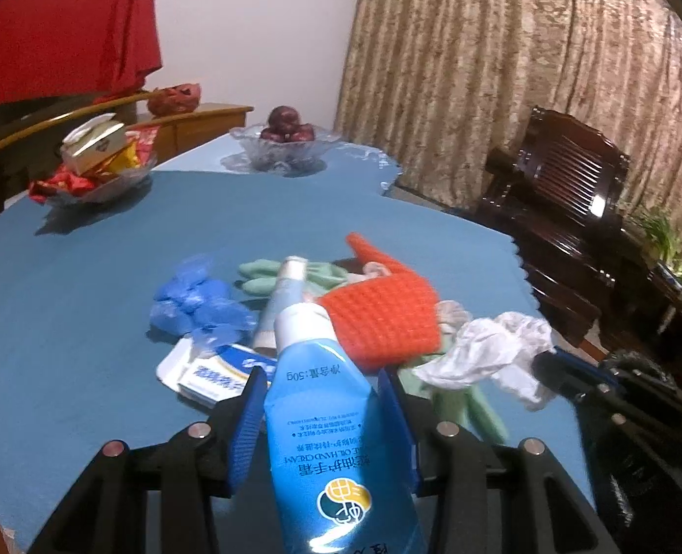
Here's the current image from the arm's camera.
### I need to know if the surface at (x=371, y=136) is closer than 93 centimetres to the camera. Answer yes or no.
No

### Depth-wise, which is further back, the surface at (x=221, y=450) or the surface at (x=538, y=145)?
The surface at (x=538, y=145)

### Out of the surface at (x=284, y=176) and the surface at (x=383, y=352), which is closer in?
The surface at (x=383, y=352)

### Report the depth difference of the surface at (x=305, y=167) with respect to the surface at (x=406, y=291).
43 centimetres

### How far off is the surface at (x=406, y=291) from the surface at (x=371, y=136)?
235 centimetres

